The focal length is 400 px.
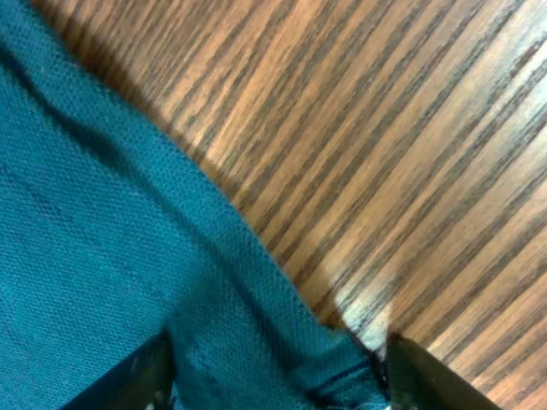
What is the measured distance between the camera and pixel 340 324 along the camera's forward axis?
0.309 ft

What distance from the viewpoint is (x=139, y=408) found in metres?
0.074

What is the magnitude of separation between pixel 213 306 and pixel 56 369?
0.047 m

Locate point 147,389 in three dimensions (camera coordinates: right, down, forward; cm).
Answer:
(-2.4, 3.5, 7.6)

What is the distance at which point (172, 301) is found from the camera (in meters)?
0.093

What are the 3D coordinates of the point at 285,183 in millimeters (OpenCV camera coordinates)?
(3, -5, 85)

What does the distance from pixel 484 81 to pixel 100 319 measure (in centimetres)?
9.8

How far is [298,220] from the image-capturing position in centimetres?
8.7

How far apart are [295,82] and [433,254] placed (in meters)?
0.047

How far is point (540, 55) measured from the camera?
0.072 m

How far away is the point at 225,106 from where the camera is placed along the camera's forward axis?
0.081m

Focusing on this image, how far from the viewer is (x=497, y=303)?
0.088 metres

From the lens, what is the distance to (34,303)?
0.319ft

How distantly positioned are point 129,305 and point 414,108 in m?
0.076

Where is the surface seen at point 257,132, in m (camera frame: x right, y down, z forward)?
(-0.003, -0.015, 0.082)

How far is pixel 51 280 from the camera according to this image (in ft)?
0.311

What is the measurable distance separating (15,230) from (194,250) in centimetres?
4.1
